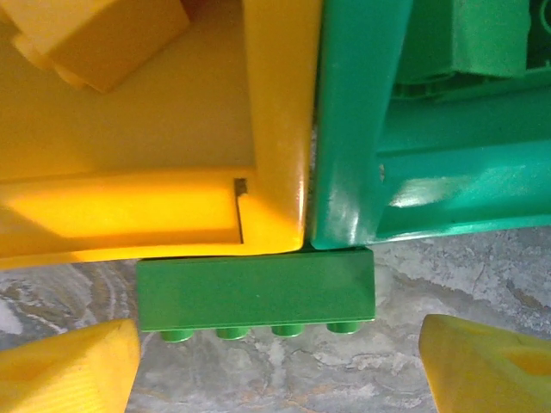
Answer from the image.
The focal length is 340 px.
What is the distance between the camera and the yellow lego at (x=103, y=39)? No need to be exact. 91 millimeters
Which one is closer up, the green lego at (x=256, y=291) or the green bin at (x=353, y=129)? the green bin
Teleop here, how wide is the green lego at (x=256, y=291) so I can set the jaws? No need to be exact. 19 millimeters
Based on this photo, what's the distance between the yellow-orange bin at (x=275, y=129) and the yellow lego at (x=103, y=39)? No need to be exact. 67 millimeters
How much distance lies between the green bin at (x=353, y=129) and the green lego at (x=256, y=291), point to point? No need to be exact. 52 millimeters
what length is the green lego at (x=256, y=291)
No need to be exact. 63 millimeters
